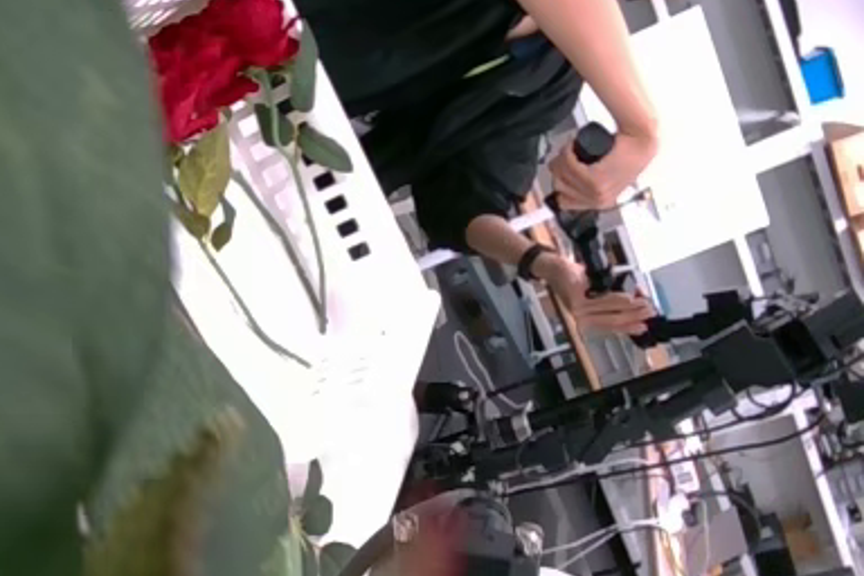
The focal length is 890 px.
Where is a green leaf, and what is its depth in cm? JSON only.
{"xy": [313, 145], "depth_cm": 79.1}
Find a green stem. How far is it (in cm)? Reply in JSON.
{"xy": [205, 250], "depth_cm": 70.3}
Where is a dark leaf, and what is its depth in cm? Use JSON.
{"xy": [302, 84], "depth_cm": 75.3}
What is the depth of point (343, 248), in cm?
85.1
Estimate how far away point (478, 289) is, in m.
4.535
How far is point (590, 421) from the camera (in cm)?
94.0
